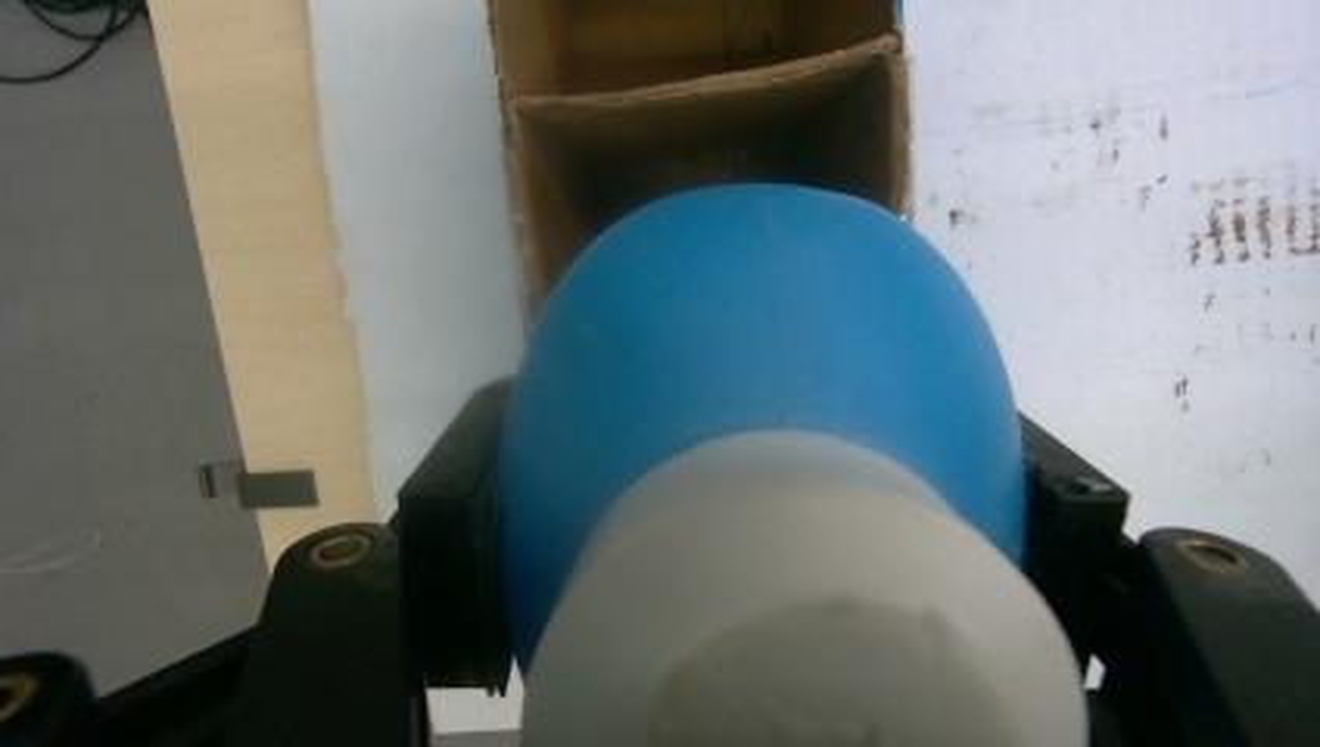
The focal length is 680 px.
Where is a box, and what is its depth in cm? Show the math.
Location: (670, 94)
Endpoints: (505, 161), (908, 119)
Size in pixels = sqrt((908 - 505)^2 + (161 - 119)^2) = 405 px
Actual size ≈ 10.0 cm
Depth = focal length * actual size / size in pixels = 680 * 10.0 / 405 = 16.8 cm
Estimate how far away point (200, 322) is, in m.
0.997
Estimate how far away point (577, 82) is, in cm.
31.5
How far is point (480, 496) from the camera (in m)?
0.075
